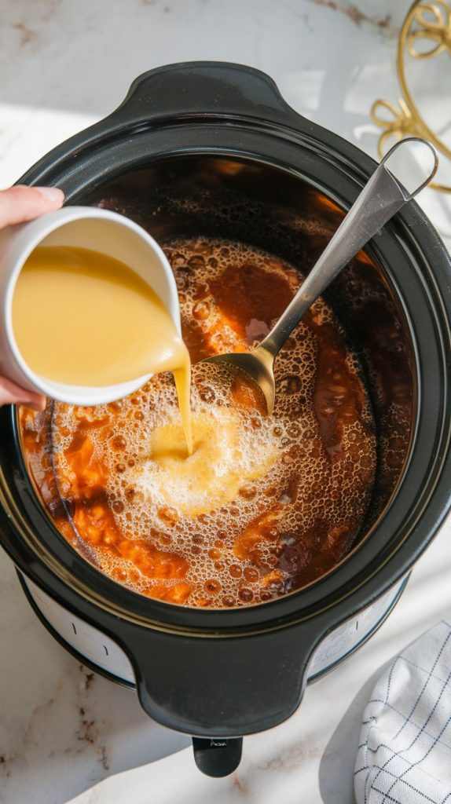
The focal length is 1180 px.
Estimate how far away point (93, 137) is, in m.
0.731
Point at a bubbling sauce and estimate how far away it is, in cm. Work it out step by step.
Pixel: (236, 458)
Endpoints: (117, 579), (326, 306)
Span in pixels = sqrt((326 - 117)^2 + (579 - 306)^2) = 344 px
Actual span: about 24.2 cm
Depth = focal length * actual span / span in pixels = 1180 * 24.2 / 344 = 83.0 cm
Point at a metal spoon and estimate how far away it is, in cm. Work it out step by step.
Pixel: (330, 267)
Endpoints: (247, 373), (423, 141)
Span in pixels = sqrt((423 - 247)^2 + (373 - 141)^2) = 291 px
Actual span: about 18.7 cm
Depth = focal length * actual span / span in pixels = 1180 * 18.7 / 291 = 75.8 cm
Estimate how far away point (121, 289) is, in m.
0.709
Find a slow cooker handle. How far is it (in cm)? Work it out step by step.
Pixel: (206, 95)
Endpoints: (129, 93), (318, 127)
Span in pixels = sqrt((318 - 129)^2 + (127 - 93)^2) = 192 px
Actual span: about 12.2 cm
Depth = focal length * actual span / span in pixels = 1180 * 12.2 / 192 = 75.0 cm
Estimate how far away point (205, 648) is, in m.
0.659
